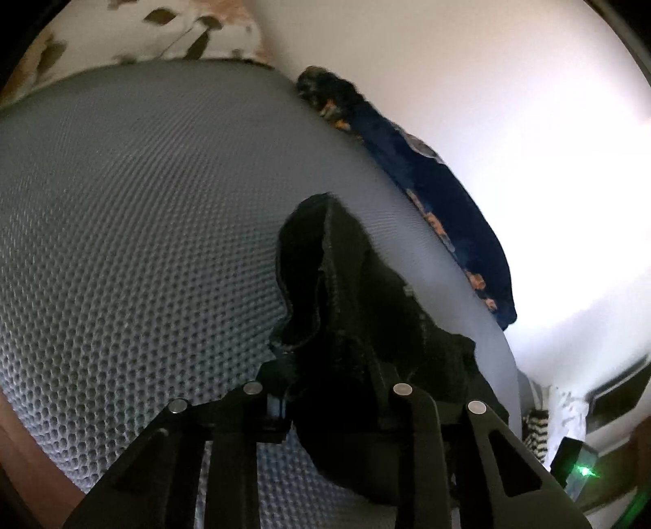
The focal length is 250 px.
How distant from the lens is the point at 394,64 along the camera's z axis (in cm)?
37.6

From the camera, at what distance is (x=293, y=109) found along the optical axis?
0.337 meters

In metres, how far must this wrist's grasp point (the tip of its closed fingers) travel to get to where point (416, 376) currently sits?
0.104

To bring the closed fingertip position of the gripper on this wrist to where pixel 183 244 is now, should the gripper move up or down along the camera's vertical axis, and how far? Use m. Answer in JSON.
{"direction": "up", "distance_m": 0.053}

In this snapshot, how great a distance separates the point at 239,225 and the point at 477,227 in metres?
0.475

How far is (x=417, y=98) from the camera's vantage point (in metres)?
0.411

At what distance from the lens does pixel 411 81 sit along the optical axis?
39.1cm

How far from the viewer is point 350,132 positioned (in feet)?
1.389

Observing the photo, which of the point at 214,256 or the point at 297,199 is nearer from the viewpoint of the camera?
the point at 214,256

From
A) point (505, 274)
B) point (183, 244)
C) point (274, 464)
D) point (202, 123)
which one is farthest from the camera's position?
point (505, 274)

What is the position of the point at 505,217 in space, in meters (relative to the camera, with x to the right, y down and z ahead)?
(0.432, -0.140, 0.491)

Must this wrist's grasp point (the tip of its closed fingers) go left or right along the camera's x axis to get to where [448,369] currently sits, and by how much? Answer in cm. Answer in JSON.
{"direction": "right", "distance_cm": 11.4}

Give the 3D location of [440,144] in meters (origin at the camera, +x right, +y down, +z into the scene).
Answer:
(0.244, -0.285, 0.455)

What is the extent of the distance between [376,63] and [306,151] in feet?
1.085

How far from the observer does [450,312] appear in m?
0.369

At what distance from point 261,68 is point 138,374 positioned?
1.710ft

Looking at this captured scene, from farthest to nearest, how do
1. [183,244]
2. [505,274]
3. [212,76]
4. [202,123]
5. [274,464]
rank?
[505,274], [212,76], [202,123], [183,244], [274,464]

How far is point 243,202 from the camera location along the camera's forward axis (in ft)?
0.606

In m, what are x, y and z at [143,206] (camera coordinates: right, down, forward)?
(-0.113, -0.043, 0.120)

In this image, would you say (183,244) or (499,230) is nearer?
(183,244)

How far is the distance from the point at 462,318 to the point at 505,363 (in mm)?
324

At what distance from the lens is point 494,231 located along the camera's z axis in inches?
20.43

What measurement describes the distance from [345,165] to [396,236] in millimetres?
131

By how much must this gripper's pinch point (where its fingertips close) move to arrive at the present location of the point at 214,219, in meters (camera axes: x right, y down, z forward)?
(-0.077, -0.073, 0.025)

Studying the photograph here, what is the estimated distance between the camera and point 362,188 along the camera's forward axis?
349 millimetres

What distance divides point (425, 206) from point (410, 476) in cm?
47.6

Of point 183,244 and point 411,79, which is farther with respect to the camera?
point 411,79
